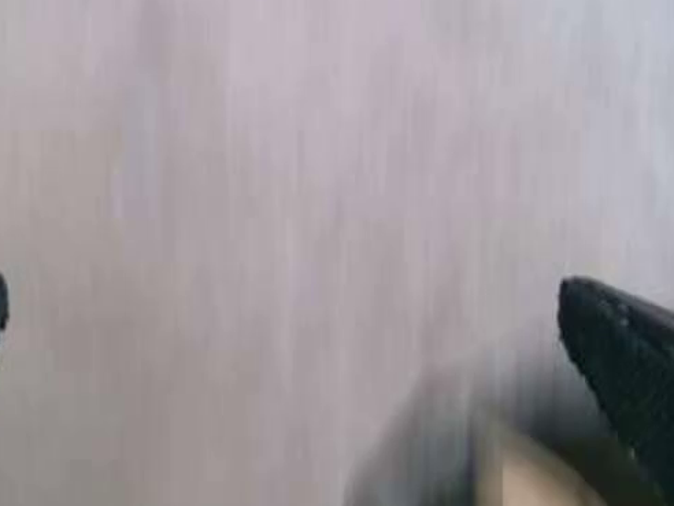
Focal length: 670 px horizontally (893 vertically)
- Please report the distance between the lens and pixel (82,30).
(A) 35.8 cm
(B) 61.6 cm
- (B) 61.6 cm
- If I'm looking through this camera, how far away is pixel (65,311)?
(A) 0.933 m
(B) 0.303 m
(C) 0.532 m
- (C) 0.532 m
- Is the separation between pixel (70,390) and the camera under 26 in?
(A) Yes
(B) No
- (A) Yes
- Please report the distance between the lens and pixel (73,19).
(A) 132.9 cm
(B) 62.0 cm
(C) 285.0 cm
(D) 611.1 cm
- (B) 62.0 cm
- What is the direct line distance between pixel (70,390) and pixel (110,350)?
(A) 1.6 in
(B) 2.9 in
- (A) 1.6 in
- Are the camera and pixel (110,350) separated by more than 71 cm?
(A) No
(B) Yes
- (A) No
